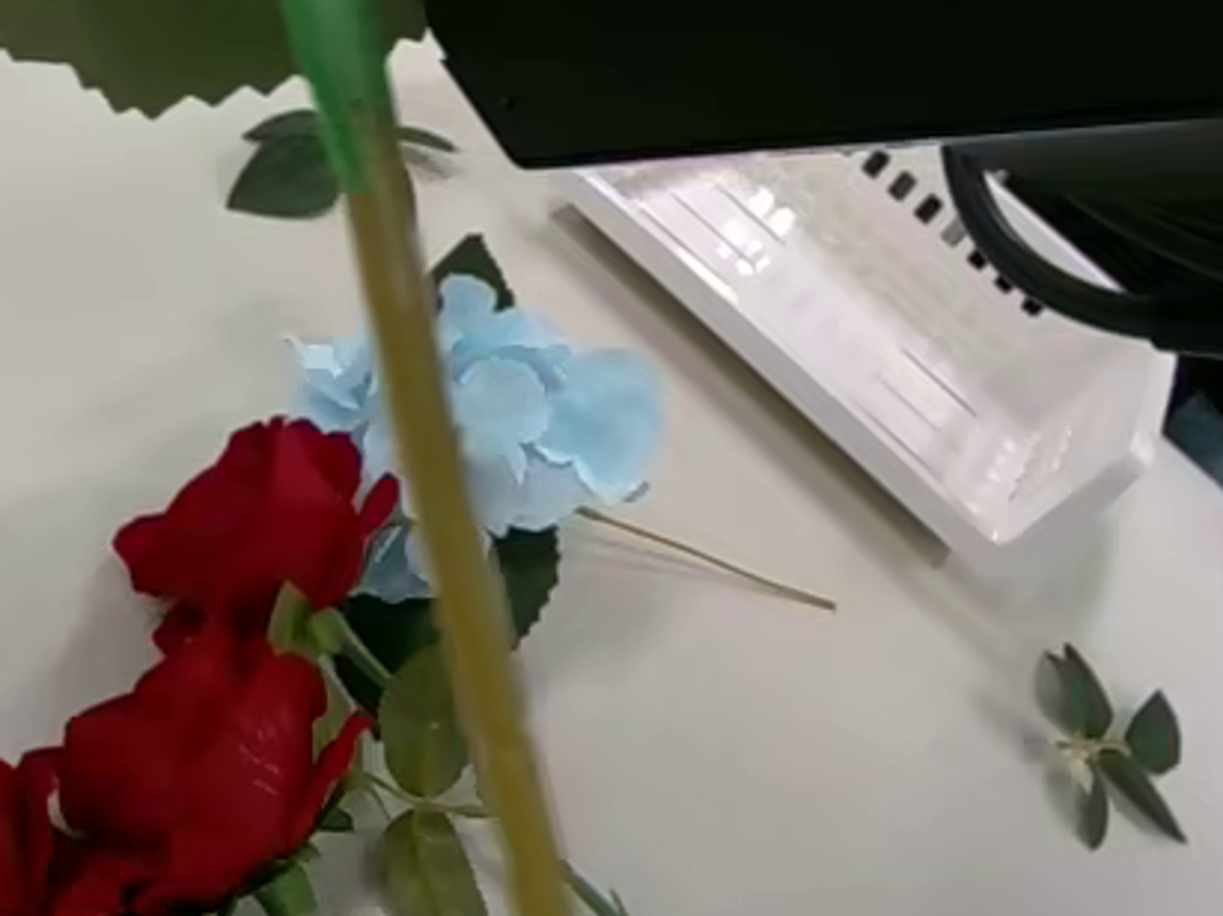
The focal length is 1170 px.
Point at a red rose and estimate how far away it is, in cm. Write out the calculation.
Position in the image: (269, 507)
Edge pixels: (183, 604), (358, 457)
Apparent span = √((358 - 183)² + (604 - 457)²) = 229 px
Real span ≈ 7.1 cm
Distance from the camera = focal length · real span / apparent span = 1170 · 7.1 / 229 = 36.3 cm
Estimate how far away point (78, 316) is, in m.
0.452
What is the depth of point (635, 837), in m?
0.417
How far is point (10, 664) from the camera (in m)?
0.346
